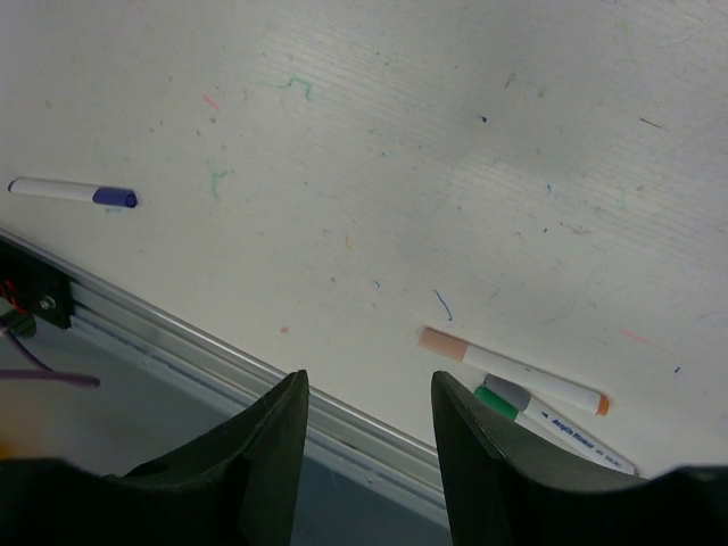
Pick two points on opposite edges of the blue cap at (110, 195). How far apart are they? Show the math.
Actual size ≈ 3.3 cm
Edges: (94, 194), (137, 199)
Size in pixels = √((137 − 94)² + (199 − 194)²) = 43 px
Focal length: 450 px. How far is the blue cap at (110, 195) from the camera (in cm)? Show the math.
Distance = focal length × actual size ÷ size in pixels = 450 × 3.3 ÷ 43 = 34.5 cm
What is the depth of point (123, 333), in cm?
42.6
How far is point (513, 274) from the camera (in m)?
0.26
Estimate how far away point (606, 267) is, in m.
0.23
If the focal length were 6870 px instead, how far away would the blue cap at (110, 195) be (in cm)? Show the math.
Distance = focal length × actual size ÷ size in pixels = 6870 × 3.3 ÷ 43 = 527.2 cm
